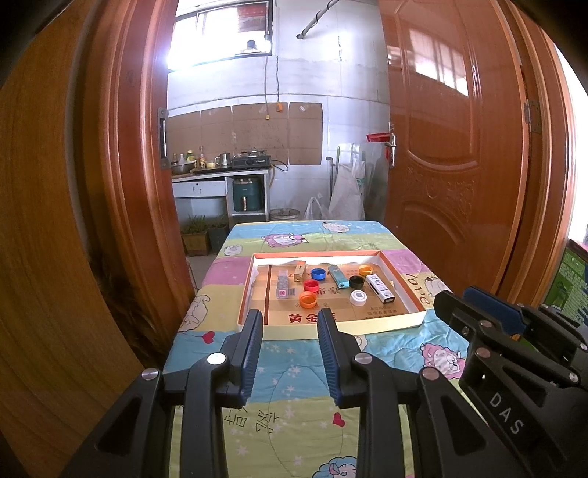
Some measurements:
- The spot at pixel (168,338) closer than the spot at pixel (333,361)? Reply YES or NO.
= NO
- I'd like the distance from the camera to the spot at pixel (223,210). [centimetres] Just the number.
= 206.8
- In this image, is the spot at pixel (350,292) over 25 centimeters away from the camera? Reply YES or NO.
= YES
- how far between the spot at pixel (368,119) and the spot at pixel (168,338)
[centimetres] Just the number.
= 245.7
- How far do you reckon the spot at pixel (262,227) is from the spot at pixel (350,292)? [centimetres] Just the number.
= 44.5
